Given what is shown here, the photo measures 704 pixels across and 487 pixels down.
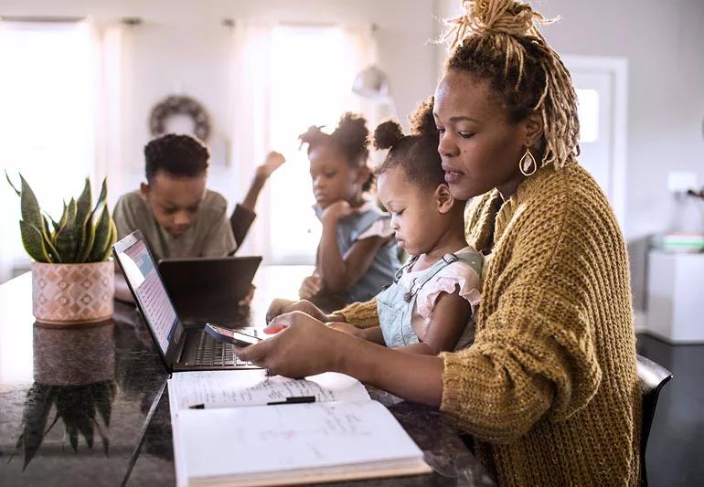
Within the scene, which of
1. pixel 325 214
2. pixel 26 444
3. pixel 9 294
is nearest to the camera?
pixel 26 444

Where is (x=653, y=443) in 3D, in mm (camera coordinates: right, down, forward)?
(1277, 849, 2920)

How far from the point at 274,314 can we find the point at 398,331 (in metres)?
0.34

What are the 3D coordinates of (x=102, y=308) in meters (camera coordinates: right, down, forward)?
(-0.60, 0.16, 1.66)

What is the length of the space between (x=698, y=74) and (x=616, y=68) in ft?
2.52

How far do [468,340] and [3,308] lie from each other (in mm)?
1299

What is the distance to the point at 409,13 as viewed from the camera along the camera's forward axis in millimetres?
6168

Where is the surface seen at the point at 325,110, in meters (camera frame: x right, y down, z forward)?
(-0.23, -1.17, 6.02)

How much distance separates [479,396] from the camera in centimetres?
91

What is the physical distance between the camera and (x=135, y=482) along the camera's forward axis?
742mm

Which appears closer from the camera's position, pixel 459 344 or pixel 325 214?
pixel 459 344

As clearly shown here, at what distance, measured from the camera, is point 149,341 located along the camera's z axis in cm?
147

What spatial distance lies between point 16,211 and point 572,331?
5.80 metres

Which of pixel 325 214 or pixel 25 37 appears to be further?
pixel 25 37

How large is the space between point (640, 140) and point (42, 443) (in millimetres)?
5694

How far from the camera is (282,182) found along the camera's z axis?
6.00 m

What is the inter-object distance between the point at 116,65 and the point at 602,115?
407 cm

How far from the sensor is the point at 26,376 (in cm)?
117

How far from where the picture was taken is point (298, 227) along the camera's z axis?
605 cm

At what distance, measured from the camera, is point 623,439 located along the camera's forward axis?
42.5 inches

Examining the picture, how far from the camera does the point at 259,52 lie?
593cm

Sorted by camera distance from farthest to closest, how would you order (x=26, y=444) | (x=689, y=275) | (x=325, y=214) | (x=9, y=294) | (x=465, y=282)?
(x=689, y=275) > (x=325, y=214) > (x=9, y=294) > (x=465, y=282) > (x=26, y=444)

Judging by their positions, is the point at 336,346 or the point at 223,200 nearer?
the point at 336,346
